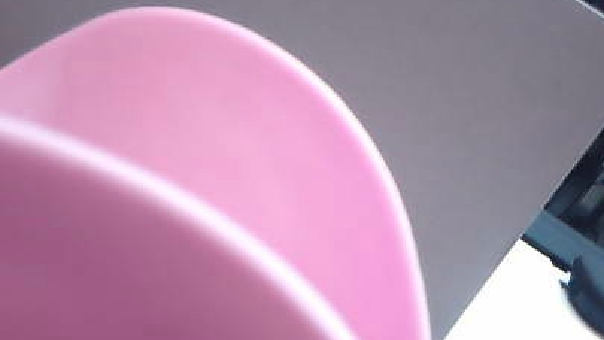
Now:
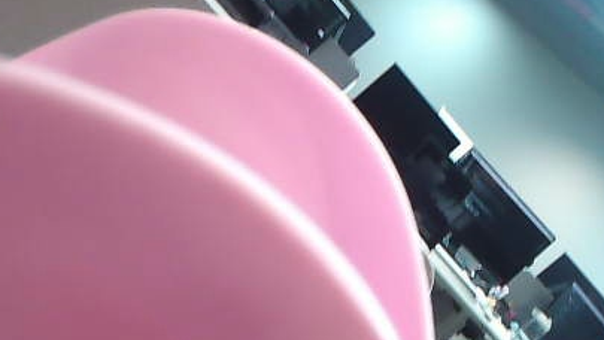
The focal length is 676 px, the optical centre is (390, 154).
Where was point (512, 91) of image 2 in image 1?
out of view
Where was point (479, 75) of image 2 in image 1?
out of view
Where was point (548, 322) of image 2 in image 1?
out of view
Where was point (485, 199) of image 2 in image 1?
out of view
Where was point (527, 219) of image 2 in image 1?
out of view
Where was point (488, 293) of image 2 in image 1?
out of view
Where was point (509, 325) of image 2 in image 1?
out of view
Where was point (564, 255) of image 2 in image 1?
out of view
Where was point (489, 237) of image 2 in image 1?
out of view
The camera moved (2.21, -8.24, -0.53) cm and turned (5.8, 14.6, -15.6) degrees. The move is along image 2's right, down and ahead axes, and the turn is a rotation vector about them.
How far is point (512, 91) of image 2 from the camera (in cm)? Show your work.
Same point in image 1: out of view, so can't triangulate
Depth by eye: about 561.8 cm
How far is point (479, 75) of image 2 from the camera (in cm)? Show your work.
Same point in image 1: out of view, so can't triangulate
Depth by eye: about 566.5 cm
